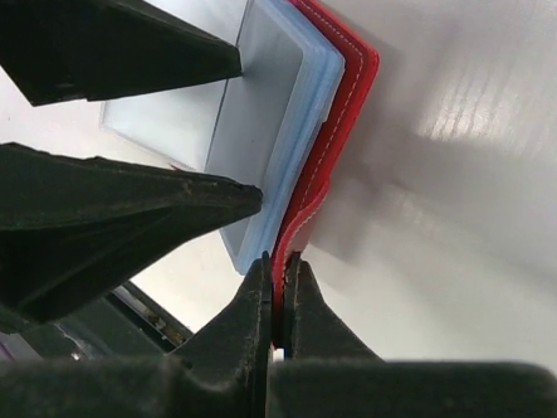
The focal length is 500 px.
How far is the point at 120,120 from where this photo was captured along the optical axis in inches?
10.23

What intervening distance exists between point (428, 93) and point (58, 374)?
15.4cm

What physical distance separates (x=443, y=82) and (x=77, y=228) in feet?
0.400

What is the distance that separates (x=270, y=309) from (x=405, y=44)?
0.353 feet

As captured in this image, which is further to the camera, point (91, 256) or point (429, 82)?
point (429, 82)

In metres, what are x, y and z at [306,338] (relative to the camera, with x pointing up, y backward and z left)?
(-0.023, -0.087, -0.005)

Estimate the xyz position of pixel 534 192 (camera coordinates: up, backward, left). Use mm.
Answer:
(5, -152, -82)

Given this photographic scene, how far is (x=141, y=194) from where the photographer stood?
0.130 m

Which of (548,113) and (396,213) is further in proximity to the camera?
(396,213)

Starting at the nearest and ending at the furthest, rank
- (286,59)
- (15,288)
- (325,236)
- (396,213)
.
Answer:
(15,288)
(286,59)
(396,213)
(325,236)

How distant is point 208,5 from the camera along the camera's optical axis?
203 mm

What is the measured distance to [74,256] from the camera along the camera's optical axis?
0.454 ft

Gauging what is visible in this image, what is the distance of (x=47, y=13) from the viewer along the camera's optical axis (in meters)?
0.148

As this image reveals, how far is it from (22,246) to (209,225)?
5.5cm

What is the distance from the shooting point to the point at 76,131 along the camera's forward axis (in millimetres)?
310

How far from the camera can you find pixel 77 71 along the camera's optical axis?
6.75 inches

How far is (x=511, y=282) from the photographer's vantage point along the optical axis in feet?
0.542

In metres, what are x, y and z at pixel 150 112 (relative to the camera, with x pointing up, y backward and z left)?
(0.047, -0.244, 0.062)

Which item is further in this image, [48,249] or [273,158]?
[273,158]

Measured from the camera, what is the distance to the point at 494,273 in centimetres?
16.8

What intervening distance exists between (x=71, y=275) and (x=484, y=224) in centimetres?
13.1

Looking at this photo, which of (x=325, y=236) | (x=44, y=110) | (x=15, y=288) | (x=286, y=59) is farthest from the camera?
(x=44, y=110)

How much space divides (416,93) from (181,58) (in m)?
0.084
